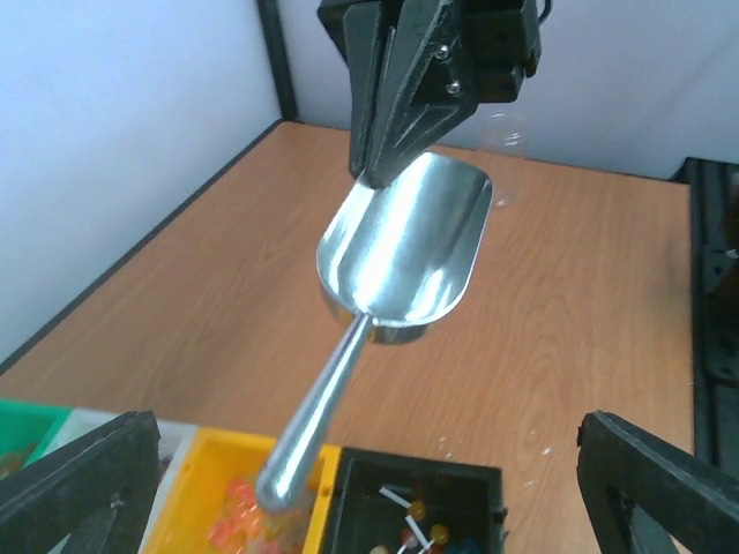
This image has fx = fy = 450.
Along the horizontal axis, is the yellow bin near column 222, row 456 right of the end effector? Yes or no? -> No.
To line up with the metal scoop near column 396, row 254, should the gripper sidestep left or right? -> right
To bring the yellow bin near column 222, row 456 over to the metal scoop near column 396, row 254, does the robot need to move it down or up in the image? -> up
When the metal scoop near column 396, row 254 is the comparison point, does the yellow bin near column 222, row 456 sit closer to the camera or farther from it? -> farther
